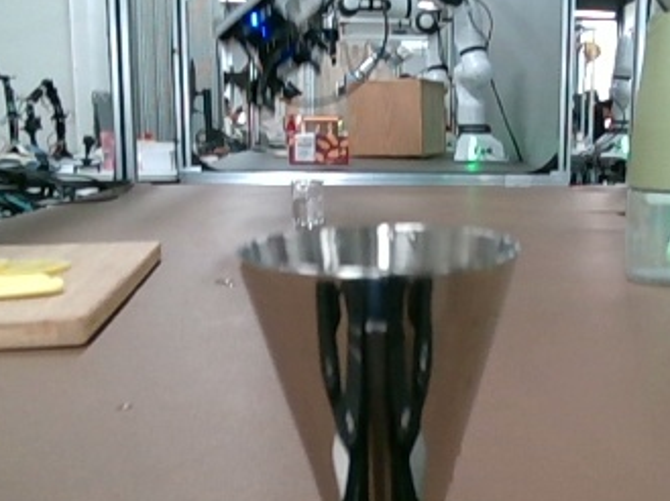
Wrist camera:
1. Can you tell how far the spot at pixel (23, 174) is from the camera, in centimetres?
154.8cm.
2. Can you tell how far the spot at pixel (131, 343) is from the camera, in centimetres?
51.0cm.
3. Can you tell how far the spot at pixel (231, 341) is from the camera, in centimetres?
51.1cm.
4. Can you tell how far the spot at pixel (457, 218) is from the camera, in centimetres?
116.4cm.
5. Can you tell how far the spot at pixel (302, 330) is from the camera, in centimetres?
11.6cm.
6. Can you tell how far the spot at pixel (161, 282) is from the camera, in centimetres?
70.8cm.
